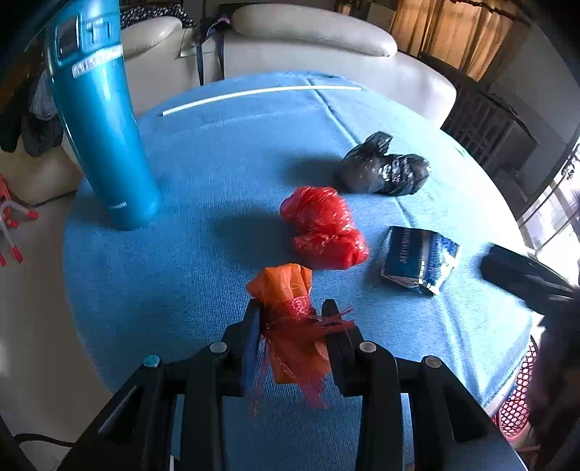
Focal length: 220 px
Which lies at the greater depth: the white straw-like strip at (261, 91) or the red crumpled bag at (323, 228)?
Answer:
It would be the white straw-like strip.
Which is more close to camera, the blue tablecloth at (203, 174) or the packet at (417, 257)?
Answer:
The packet is closer.
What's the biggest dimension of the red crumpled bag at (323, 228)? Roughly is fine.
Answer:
Looks like 7 centimetres.
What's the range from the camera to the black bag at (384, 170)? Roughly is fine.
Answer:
21 centimetres, roughly.
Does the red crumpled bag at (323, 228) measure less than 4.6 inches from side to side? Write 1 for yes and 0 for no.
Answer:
1
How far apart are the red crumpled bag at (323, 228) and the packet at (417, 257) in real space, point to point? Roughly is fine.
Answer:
About 9 centimetres apart.
